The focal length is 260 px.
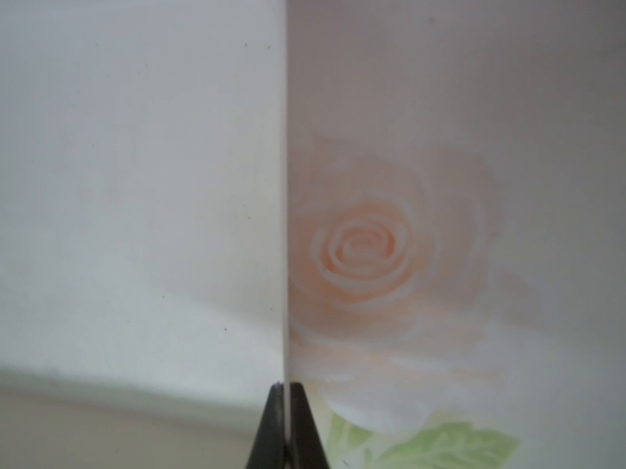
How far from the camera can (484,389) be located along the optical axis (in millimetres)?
107

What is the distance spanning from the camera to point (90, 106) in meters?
0.090

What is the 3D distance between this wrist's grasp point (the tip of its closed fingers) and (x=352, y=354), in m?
0.030

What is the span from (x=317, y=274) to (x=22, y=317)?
15.0 centimetres

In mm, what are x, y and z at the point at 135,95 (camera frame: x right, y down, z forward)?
(-64, -46, 89)

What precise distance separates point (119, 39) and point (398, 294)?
0.128m

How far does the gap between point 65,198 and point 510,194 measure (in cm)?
16.5

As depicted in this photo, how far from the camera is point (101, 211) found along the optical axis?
0.328 feet

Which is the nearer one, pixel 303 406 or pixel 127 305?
pixel 303 406

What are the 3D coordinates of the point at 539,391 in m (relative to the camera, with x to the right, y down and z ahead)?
(0.084, 0.055, 0.106)

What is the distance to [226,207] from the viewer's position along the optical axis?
98 mm

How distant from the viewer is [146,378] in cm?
12.0

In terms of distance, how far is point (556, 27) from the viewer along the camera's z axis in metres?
0.081

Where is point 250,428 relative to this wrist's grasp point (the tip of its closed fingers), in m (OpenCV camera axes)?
(-0.021, 0.034, 0.028)

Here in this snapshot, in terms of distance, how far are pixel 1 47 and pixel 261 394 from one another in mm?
164

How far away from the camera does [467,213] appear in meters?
0.094

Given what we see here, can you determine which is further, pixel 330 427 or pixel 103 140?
pixel 330 427

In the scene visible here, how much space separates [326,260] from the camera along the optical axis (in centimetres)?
9.9

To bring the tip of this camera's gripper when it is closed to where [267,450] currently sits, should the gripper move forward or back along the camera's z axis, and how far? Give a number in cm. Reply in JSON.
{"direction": "back", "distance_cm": 3.1}

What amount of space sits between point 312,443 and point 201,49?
0.375 ft

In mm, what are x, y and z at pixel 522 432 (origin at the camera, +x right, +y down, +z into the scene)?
(82, 73, 110)

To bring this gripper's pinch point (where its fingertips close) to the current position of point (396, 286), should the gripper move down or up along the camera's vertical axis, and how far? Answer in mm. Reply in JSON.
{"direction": "up", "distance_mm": 36}

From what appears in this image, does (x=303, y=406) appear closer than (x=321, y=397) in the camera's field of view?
Yes

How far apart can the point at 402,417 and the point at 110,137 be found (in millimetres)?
156

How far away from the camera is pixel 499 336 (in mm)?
102
